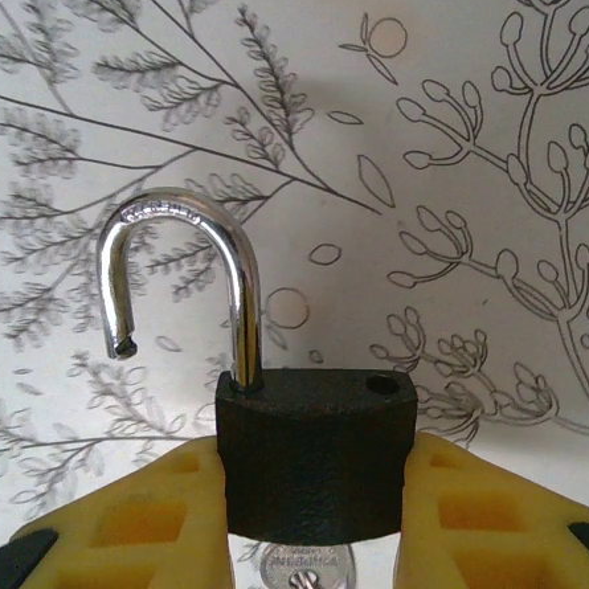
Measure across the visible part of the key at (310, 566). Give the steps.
Physical size ~ 1.9 cm
Edge pixels: (260, 566), (355, 566)
Size in pixels = 355 - 260 = 95 px
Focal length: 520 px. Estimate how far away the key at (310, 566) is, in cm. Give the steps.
Distance = focal length * physical size / size in pixels = 520 * 1.9 / 95 = 10.4 cm
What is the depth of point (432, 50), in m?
0.093
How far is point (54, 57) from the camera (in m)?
0.103
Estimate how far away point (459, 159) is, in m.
0.096
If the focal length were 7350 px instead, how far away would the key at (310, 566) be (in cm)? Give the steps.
Distance = focal length * physical size / size in pixels = 7350 * 1.9 / 95 = 147.0 cm
